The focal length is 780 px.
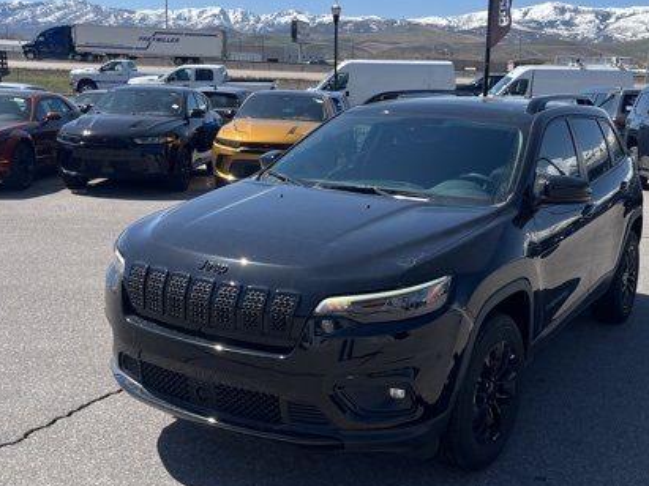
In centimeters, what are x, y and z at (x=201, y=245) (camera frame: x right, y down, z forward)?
(-54, 1, 354)

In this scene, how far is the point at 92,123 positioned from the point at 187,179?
5.49 ft

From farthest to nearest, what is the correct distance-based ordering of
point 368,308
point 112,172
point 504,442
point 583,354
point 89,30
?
1. point 89,30
2. point 112,172
3. point 583,354
4. point 504,442
5. point 368,308

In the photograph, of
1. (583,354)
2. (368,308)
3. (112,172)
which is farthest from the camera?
(112,172)

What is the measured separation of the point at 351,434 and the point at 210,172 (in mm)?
11937

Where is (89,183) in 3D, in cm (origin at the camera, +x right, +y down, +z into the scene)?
(-389, -98, 1341)

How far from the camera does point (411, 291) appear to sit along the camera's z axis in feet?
10.6

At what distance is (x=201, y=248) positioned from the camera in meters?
3.51

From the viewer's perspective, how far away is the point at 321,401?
320cm

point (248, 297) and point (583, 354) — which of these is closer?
point (248, 297)

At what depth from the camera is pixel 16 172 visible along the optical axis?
1224cm

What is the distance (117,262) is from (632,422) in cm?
290

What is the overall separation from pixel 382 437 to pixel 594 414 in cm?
175

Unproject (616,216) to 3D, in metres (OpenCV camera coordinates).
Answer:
(2.15, -0.19, 5.58)

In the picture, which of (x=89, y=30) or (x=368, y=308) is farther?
(x=89, y=30)

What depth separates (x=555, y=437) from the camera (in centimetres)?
410

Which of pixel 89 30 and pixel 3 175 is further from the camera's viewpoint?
pixel 89 30

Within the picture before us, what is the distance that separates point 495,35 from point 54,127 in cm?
1644

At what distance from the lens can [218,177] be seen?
12.2 meters

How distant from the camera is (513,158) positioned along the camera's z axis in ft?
14.3

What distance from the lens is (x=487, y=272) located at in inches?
139

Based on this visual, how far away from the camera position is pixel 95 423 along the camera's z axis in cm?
428

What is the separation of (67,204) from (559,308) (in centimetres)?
862
